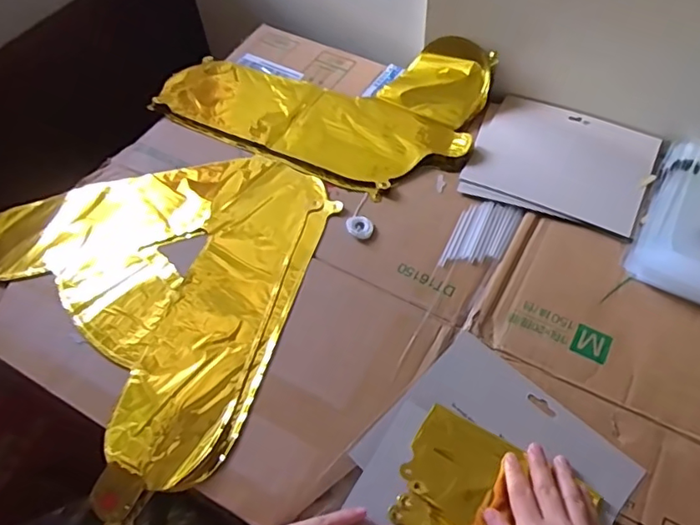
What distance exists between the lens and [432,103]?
28.40 inches

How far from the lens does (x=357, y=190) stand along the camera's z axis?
65.2 cm

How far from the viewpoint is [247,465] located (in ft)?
1.58

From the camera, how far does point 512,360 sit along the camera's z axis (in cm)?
52.1

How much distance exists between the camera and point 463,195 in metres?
0.64

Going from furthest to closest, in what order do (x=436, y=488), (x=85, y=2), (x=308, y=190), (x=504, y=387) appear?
1. (x=85, y=2)
2. (x=308, y=190)
3. (x=504, y=387)
4. (x=436, y=488)

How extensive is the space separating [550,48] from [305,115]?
0.31 meters

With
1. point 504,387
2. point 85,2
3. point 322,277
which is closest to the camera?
point 504,387

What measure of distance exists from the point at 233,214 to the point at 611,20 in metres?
0.48

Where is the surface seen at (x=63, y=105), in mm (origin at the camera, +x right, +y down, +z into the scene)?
(-553, -303, 1088)

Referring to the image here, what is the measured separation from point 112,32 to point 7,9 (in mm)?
213

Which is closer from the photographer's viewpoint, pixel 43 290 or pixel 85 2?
pixel 43 290

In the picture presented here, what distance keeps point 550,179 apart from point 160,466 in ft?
1.69

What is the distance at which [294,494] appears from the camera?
0.47m

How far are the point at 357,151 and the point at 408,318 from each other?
0.23m

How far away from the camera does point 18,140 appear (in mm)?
1051

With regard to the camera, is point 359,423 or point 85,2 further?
point 85,2

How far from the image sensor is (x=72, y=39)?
1.02 m

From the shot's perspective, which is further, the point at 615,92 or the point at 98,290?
the point at 615,92

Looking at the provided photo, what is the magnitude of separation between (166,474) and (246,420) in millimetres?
82

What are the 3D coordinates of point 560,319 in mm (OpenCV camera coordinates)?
(210, 57, 545)

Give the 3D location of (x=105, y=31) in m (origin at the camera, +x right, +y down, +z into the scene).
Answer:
(-0.462, -0.437, 1.070)

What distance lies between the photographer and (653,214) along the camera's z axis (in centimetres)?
60.0
